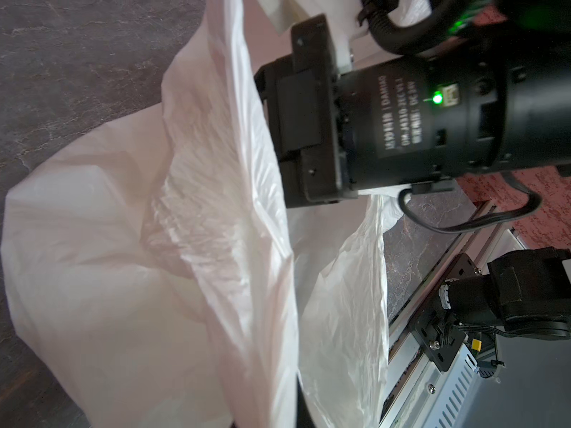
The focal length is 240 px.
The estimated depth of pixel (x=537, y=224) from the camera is 54.2 centimeters.
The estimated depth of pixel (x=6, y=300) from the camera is 18.9 centimeters.
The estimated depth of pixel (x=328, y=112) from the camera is 9.0 centimeters.
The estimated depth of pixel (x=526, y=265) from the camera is 28.6 centimeters.
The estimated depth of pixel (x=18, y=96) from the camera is 24.9 centimeters.
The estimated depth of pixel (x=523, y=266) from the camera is 28.7 centimeters.
